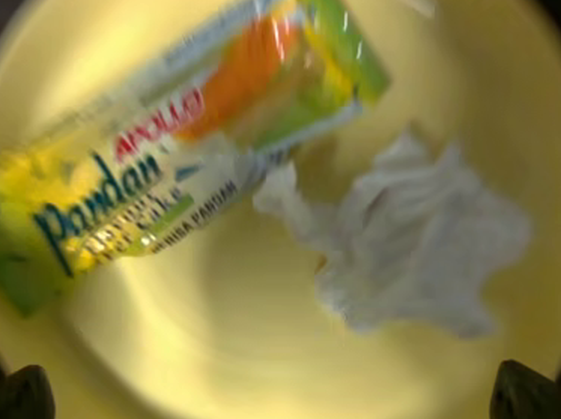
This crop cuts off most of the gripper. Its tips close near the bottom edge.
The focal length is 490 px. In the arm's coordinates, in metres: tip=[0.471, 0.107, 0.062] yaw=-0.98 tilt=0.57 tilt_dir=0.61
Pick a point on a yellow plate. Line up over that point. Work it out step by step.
Yellow plate: pixel (230, 403)
Spot straight below the gripper: (264, 367)
Offset right in the picture ≈ -0.011 m
Offset up in the picture ≈ -0.012 m
Picture right, in the arm's axes = (cos(yaw), sin(yaw)) = (cos(-0.98), sin(-0.98)) = (0.557, -0.830)
Picture up, in the arm's axes = (-sin(yaw), cos(yaw)) = (0.830, 0.557)
Move = offset right × picture right + offset up × picture up = -0.011 × (0.557, -0.830) + (-0.012) × (0.830, 0.557) = (-0.016, 0.002) m
Target = tip + move = (0.471, 0.107) + (-0.016, 0.002) = (0.455, 0.109) m
Length of the move = √((-0.016)² + 0.002²) = 0.016 m
Lined up before moving (within 0.02 m)? 0.016 < 0.02, so yes
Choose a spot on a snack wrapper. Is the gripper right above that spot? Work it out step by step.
Snack wrapper: pixel (101, 192)
Spot straight below the gripper: (264, 367)
Offset right in the picture ≈ -0.048 m
Offset up in the picture ≈ 0.052 m
Picture right, in the arm's axes = (cos(yaw), sin(yaw)) = (cos(-0.98), sin(-0.98)) = (0.557, -0.830)
Picture up, in the arm's axes = (-sin(yaw), cos(yaw)) = (0.830, 0.557)
Move = offset right × picture right + offset up × picture up = -0.048 × (0.557, -0.830) + 0.052 × (0.830, 0.557) = (0.016, 0.069) m
Target = tip + move = (0.471, 0.107) + (0.016, 0.069) = (0.487, 0.176) m
Length of the move = √(0.016² + 0.069²) = 0.071 m
Lined up (within 0.02 m)? 0.071 ≥ 0.02, so no
